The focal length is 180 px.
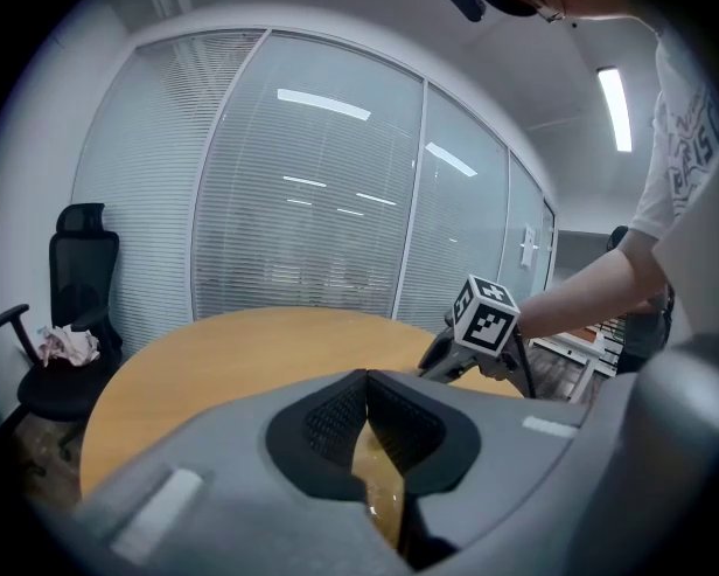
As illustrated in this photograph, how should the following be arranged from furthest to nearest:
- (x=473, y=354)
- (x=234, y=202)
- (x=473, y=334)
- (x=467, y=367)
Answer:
(x=234, y=202)
(x=467, y=367)
(x=473, y=354)
(x=473, y=334)

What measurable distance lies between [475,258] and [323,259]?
3.820ft

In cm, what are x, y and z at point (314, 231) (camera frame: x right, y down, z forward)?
(-22.0, -27.3, 82.5)

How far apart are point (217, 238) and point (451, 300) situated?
148.5 cm

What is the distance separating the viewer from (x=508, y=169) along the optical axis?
1220 millimetres

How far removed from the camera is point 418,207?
0.96m

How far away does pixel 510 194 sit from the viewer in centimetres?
128.5

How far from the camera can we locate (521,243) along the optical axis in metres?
1.50

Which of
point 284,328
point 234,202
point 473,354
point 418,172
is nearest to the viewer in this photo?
point 473,354

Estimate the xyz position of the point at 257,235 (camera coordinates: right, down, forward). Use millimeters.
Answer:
(-478, -243, 742)

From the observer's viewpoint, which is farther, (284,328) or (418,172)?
(418,172)

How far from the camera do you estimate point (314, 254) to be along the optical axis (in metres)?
0.85

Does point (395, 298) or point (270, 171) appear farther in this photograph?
point (395, 298)

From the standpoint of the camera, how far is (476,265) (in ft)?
4.12

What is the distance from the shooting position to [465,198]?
1.08m

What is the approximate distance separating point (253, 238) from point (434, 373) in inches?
34.01

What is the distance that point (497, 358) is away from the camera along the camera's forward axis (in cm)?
20.5

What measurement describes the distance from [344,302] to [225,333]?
59.8cm

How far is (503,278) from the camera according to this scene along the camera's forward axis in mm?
1457

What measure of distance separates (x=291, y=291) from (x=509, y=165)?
2278mm

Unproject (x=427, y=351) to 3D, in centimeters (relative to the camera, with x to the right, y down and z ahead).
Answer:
(13.1, 12.3, 31.6)

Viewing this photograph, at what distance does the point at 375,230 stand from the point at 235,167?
2.536 ft

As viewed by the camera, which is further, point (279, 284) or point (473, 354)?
point (279, 284)
